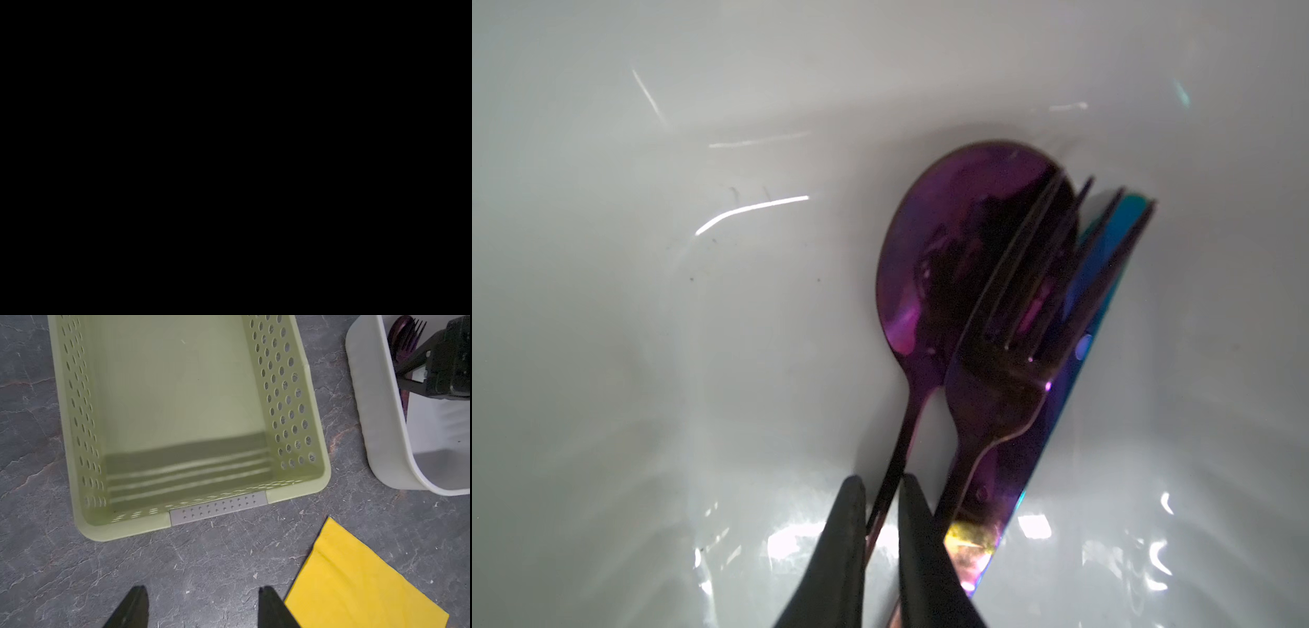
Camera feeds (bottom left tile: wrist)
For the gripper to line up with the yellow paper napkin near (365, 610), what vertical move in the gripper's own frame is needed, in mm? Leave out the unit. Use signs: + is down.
+182
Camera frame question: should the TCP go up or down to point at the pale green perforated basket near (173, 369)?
up
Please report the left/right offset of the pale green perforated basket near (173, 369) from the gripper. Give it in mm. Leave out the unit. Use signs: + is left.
+30
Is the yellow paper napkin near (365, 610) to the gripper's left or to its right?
right
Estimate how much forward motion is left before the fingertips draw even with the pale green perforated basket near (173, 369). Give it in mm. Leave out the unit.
237
